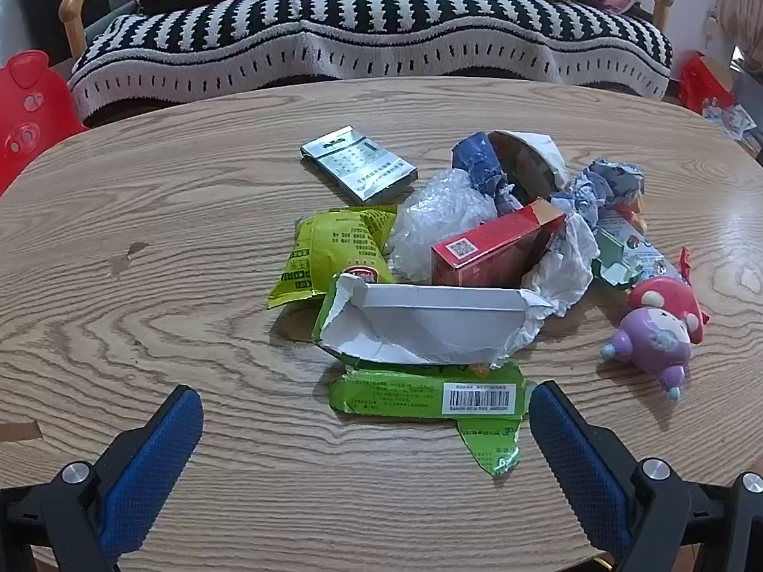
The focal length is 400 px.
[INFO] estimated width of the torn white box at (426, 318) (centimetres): 4.2
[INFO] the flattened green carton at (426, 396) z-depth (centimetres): 20.5
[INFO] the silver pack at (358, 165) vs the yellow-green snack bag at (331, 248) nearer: yellow-green snack bag
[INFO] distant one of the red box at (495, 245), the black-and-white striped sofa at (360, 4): black-and-white striped sofa
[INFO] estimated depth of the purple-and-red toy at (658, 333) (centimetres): 19.3
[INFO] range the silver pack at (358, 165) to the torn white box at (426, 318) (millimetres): 177
